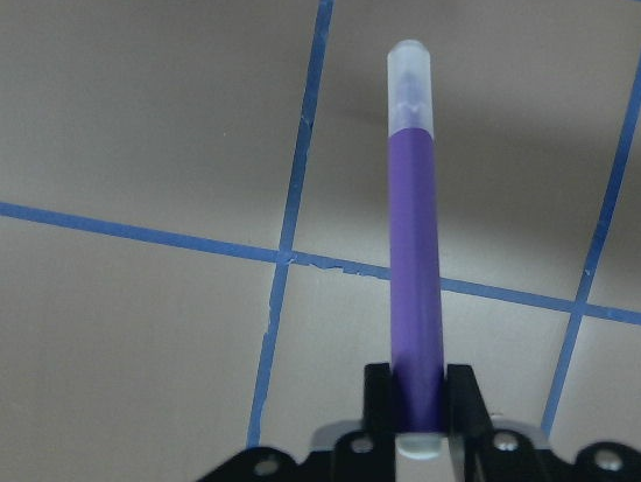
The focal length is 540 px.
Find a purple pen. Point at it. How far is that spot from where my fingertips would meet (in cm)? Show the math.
Where the fingertips would meet: pixel (418, 398), depth ≈ 16.0 cm
Purple pen: pixel (415, 271), depth ≈ 16.8 cm
Forward = object depth - fingertip depth = 16.8 - 16.0 = 0.8 cm
Right of the fingertips ≈ 0.0 cm
Down from the fingertips ≈ -3.7 cm
Total distance = √(forward² + right² + down²) = √(0.8² + 0.0² + (-3.7)²) = 3.8 cm
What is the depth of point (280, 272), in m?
0.418
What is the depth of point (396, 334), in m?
0.161
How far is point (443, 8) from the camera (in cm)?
38.6
